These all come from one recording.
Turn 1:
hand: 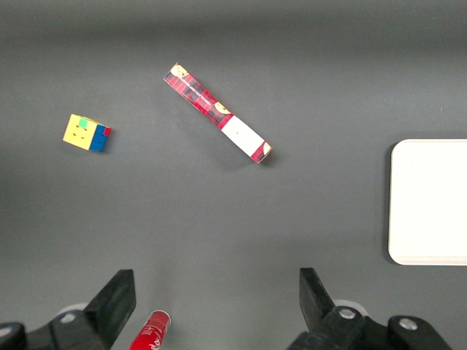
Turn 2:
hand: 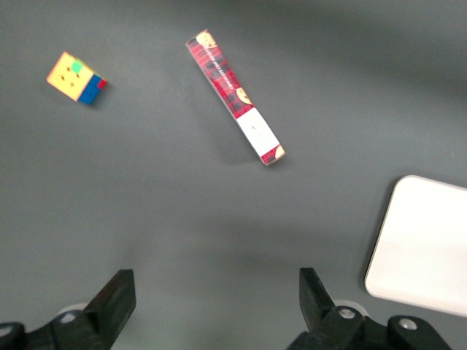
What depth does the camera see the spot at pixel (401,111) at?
Around 54.8 cm.

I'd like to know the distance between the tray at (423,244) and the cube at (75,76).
Roughly 74.8 cm.

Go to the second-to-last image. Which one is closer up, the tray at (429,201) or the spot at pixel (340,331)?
Looks like the spot at pixel (340,331).

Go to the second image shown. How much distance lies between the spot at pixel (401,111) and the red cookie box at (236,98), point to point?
My estimate is 33.0 cm.

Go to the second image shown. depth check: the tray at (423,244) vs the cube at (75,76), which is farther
The tray, by depth.

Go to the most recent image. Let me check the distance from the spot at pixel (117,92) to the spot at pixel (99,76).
The distance is about 3.9 cm.

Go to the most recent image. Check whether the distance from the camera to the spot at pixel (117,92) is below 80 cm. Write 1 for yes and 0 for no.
1

